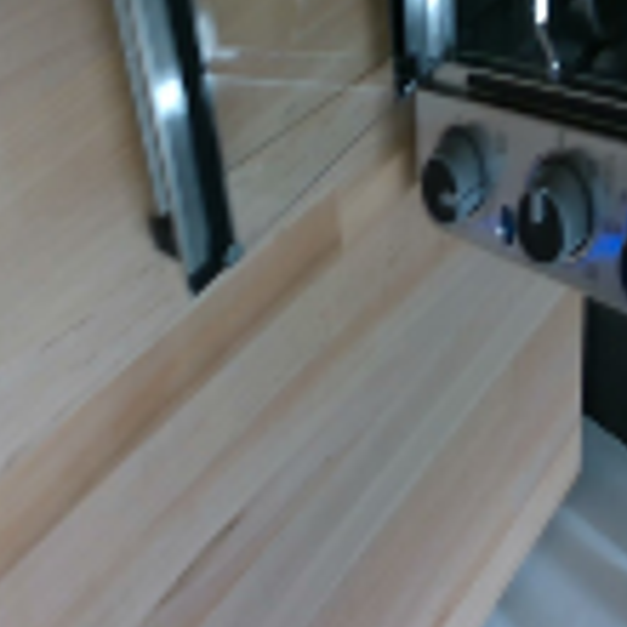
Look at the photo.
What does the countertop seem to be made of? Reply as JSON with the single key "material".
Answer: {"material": "wood"}
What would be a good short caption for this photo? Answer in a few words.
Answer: Open countertop oven on a wooden surface
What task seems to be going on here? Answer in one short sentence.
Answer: The robot or hand-held gripper seems to be opening or closing the door of a toaster oven.
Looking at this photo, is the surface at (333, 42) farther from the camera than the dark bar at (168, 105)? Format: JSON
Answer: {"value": true}
